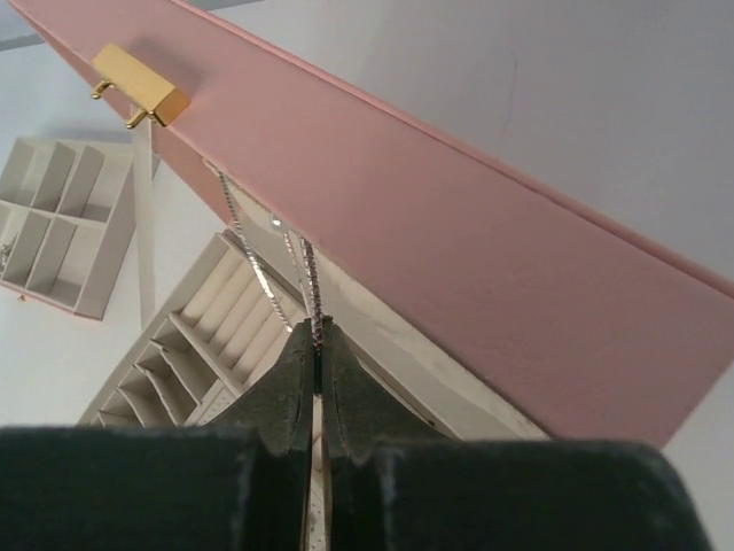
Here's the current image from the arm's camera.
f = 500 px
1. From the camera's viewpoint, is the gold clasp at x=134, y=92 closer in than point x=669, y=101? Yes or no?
Yes.
